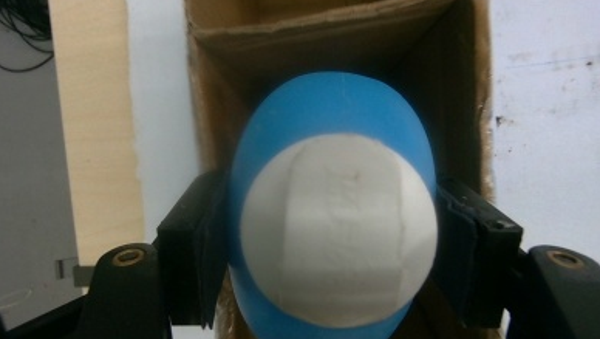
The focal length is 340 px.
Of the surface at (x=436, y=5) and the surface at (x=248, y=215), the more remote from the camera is the surface at (x=436, y=5).
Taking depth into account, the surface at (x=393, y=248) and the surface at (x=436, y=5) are 4 inches apart.
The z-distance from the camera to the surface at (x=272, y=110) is 3 inches.
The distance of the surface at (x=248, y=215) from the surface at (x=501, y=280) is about 2 inches.
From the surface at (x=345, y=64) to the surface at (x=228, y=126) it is 3 inches.
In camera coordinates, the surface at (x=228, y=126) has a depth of 6 inches.
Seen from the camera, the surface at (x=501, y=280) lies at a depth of 3 inches.
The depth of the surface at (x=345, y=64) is 7 inches.
